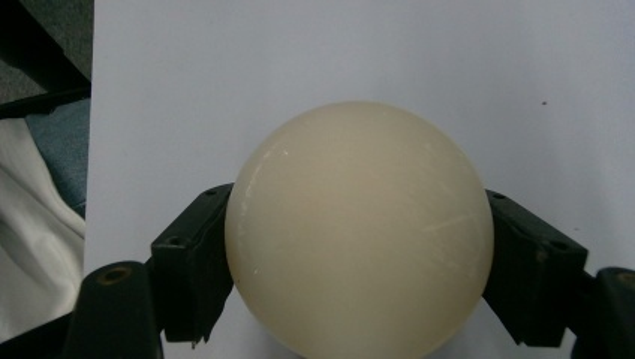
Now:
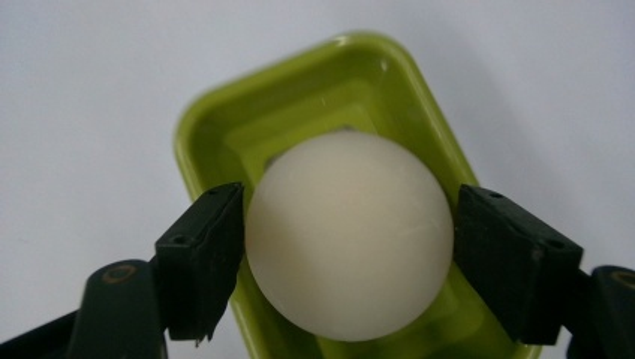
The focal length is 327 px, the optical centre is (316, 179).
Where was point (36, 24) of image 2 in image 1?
out of view
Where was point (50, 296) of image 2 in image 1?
hidden
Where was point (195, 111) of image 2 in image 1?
out of view
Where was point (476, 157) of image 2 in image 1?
out of view
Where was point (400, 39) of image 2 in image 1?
out of view
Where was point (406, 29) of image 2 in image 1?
out of view
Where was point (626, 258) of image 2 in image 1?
out of view
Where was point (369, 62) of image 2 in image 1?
out of view
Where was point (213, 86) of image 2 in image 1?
out of view
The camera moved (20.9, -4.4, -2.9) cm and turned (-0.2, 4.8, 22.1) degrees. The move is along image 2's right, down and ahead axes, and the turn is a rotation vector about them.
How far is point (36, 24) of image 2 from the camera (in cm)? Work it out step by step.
Same point in image 1: out of view, so can't triangulate
Depth ≈ 16.6 cm
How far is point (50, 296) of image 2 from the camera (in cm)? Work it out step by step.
Same point in image 1: hidden, so can't triangulate
Depth ≈ 14.2 cm
